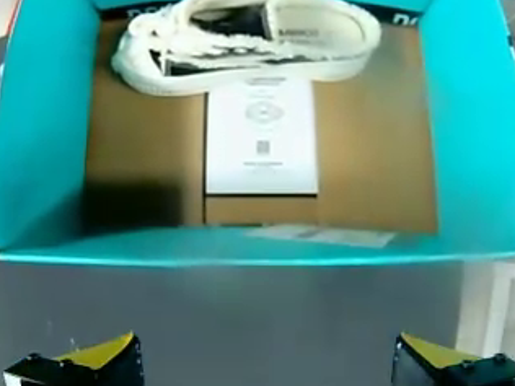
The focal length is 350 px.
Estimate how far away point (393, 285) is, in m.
0.352
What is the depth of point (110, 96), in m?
0.339
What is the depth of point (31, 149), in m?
0.238
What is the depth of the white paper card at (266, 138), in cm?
36.0
